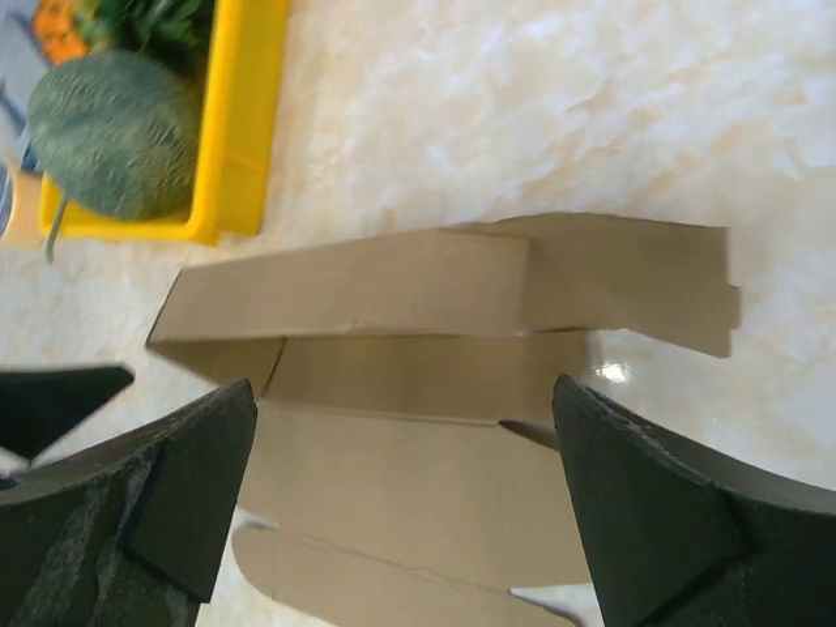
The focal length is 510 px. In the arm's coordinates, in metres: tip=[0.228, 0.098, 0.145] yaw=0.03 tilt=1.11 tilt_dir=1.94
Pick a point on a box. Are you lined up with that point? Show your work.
Box: at (387, 349)
Going straight down, the gripper lands at: (554, 387)
Gap right in the picture ~ -0.104 m
Gap up in the picture ~ 0.023 m
Picture right, in the arm's axes = (cos(yaw), sin(yaw)) = (cos(0.03), sin(0.03)) = (1.000, 0.030)
Picture up, in the arm's axes = (-sin(yaw), cos(yaw)) = (-0.030, 1.000)
Move = gap right * picture right + gap up * picture up = -0.104 * (1.000, 0.030) + 0.023 * (-0.030, 1.000) = (-0.105, 0.020) m
New position = tip + move = (0.228, 0.098) + (-0.105, 0.020) = (0.123, 0.118) m
Distance to move = sqrt((-0.105)**2 + 0.020**2) = 0.107 m
Lined up (within 0.02 m)? 0.107 >= 0.02, so no
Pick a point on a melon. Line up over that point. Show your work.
Melon: at (114, 120)
Going straight down, the gripper lands at: (554, 387)
Gap right in the picture ~ -0.248 m
Gap up in the picture ~ 0.169 m
Picture right, in the arm's axes = (cos(yaw), sin(yaw)) = (cos(0.03), sin(0.03)) = (1.000, 0.030)
Picture up, in the arm's axes = (-sin(yaw), cos(yaw)) = (-0.030, 1.000)
Move = gap right * picture right + gap up * picture up = -0.248 * (1.000, 0.030) + 0.169 * (-0.030, 1.000) = (-0.253, 0.162) m
New position = tip + move = (0.228, 0.098) + (-0.253, 0.162) = (-0.025, 0.260) m
Distance to move = sqrt((-0.253)**2 + 0.162**2) = 0.300 m
Lined up to begin with (within 0.02 m)? 0.300 >= 0.02, so no
